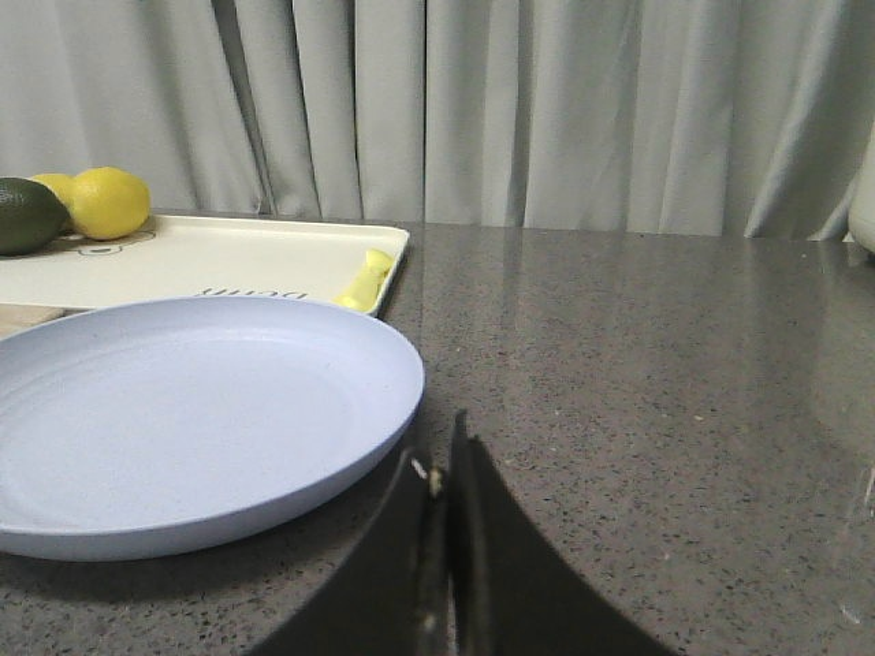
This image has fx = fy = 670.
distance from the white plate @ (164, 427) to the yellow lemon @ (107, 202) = 36.0 cm
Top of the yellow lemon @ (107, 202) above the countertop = 6.7 cm
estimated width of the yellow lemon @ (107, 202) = 6.9 cm
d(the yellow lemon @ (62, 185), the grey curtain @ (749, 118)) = 66.6 cm
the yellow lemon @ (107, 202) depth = 60.9 cm
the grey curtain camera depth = 69.4 cm
